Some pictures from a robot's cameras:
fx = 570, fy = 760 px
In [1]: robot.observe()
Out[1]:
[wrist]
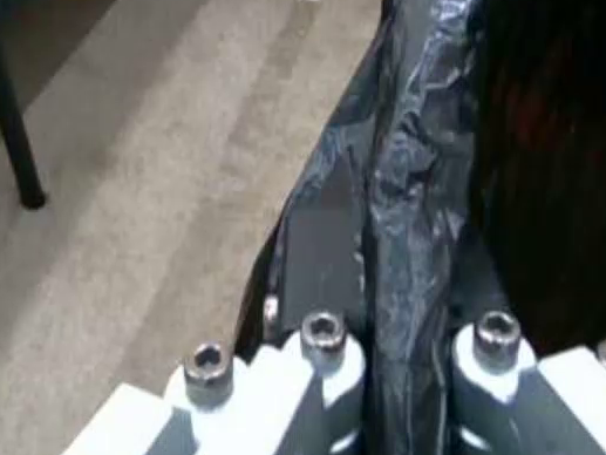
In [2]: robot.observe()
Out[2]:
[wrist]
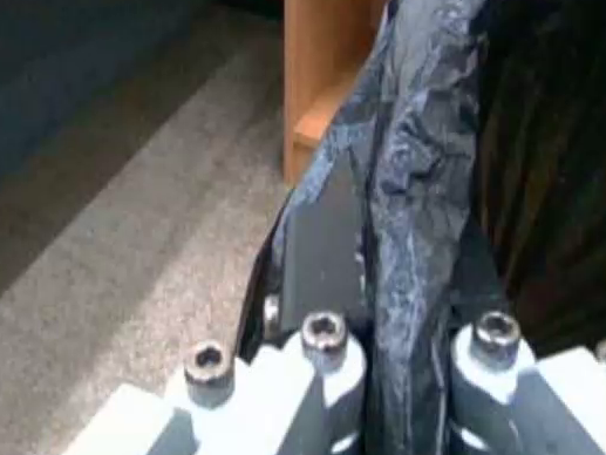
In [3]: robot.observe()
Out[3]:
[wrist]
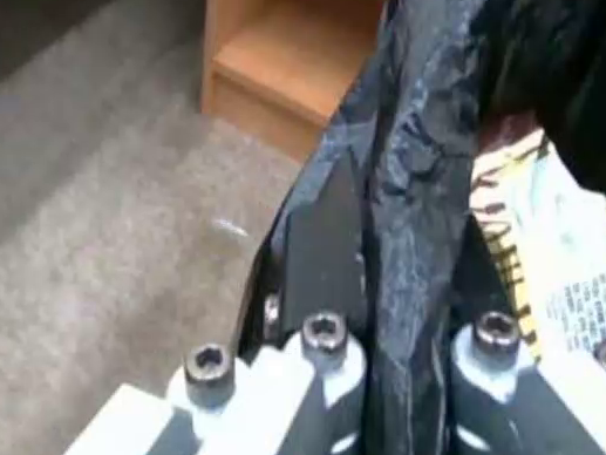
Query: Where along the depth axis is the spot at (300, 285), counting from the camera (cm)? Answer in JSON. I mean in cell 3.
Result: {"estimate_cm": 10.6}
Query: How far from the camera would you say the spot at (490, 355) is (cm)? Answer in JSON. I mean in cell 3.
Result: {"estimate_cm": 9.2}
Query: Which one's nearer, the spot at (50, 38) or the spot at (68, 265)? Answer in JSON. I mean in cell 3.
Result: {"estimate": "spot at (68, 265)"}
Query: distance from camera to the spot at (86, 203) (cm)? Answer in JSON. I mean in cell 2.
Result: {"estimate_cm": 79.1}
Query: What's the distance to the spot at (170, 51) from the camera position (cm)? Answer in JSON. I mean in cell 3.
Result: {"estimate_cm": 82.7}
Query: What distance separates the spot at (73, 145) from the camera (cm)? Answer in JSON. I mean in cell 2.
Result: {"estimate_cm": 87.1}
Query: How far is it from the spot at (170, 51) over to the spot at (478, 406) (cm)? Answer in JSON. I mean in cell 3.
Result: {"estimate_cm": 79.7}
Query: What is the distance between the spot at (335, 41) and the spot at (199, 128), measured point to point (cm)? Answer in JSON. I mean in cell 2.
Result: {"estimate_cm": 23.9}
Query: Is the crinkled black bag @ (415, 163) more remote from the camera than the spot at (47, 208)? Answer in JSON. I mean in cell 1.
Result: {"estimate": false}
